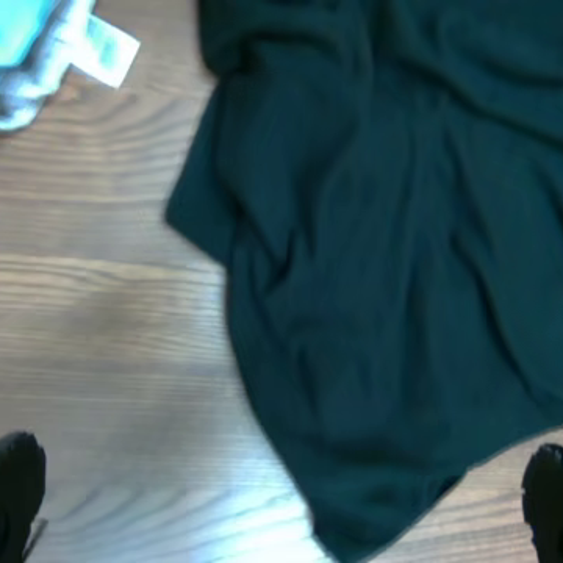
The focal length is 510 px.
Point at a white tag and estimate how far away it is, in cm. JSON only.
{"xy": [107, 47], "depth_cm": 35.8}
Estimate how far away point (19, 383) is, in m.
0.353
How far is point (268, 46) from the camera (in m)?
0.320
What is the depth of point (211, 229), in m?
0.350
